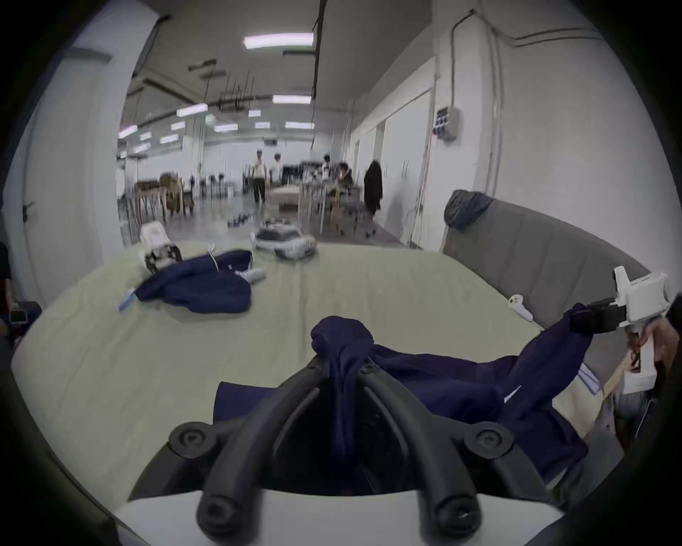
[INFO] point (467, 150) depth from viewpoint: 1510 mm.
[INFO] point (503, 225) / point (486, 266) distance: 211 mm.
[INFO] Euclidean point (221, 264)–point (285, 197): 4365 mm.
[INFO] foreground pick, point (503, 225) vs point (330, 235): Point (503, 225).
